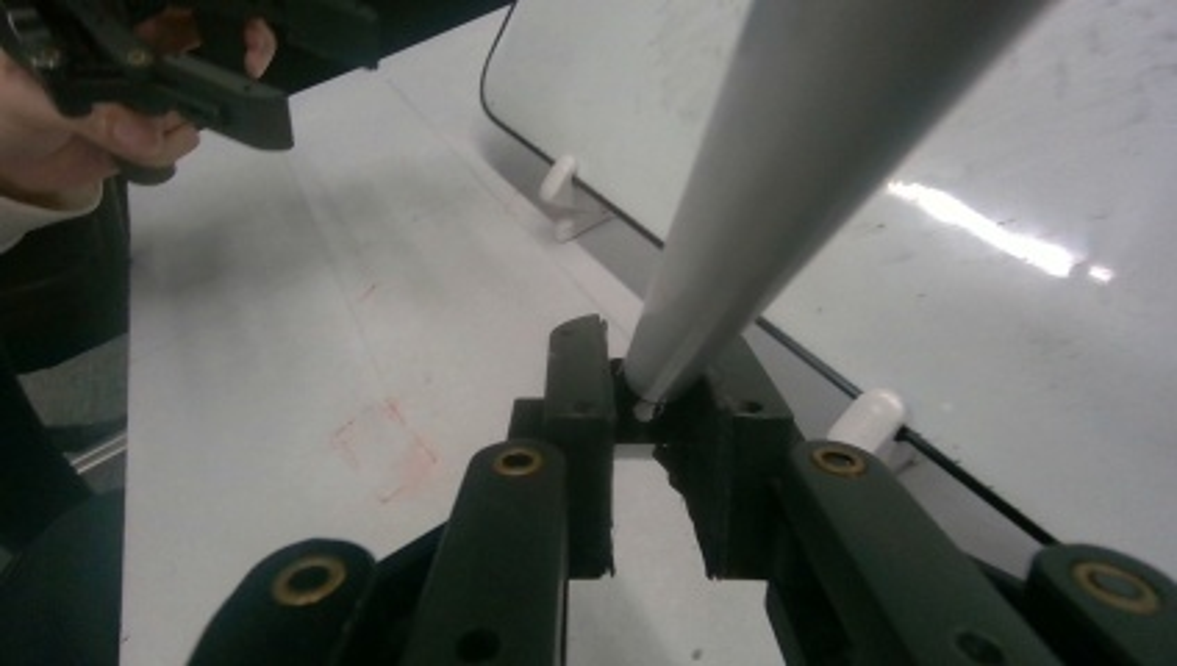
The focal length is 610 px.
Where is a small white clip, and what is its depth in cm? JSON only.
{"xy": [581, 215], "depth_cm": 28.4}
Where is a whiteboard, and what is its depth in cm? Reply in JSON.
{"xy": [984, 298], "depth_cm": 15.0}
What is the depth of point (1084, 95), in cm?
14.2
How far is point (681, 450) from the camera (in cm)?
9.2
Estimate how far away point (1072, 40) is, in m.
0.146
